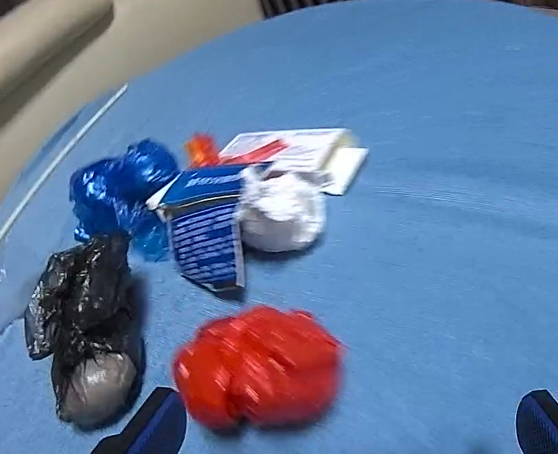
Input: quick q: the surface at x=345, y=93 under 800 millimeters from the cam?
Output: yes
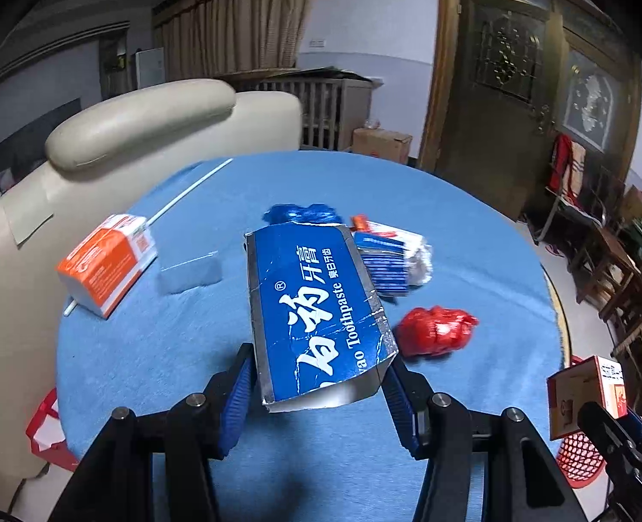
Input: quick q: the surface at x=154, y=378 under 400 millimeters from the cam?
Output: yes
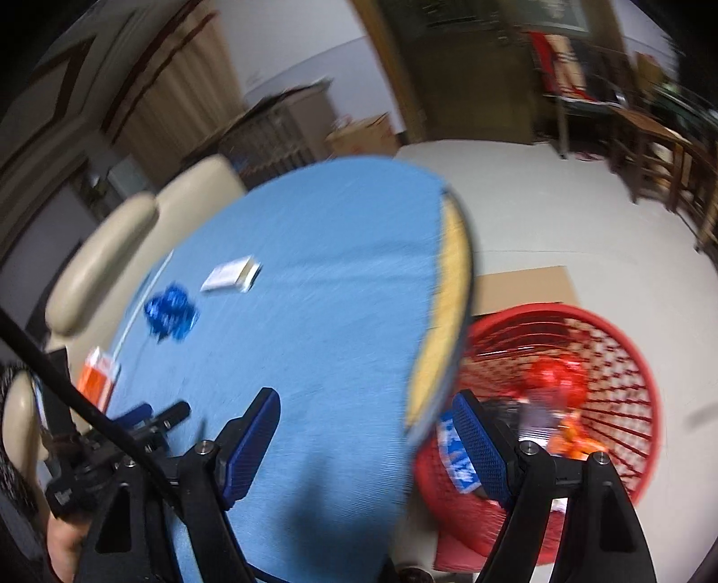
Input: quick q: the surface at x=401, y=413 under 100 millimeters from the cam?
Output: no
